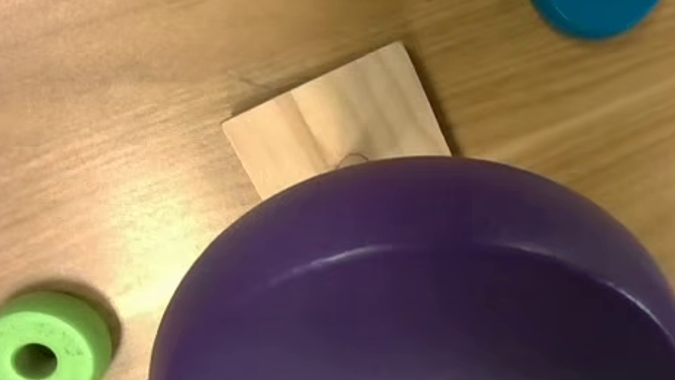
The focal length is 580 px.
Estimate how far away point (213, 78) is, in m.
0.25
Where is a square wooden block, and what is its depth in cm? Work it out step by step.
Location: (335, 128)
Edges: (248, 174), (426, 96)
Size in pixels = sqrt((426 - 248)^2 + (174 - 96)^2) = 194 px
Actual size: about 8.3 cm
Distance = focal length * actual size / size in pixels = 580 * 8.3 / 194 = 24.8 cm
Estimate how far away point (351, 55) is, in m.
0.26
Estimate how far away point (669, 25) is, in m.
0.28
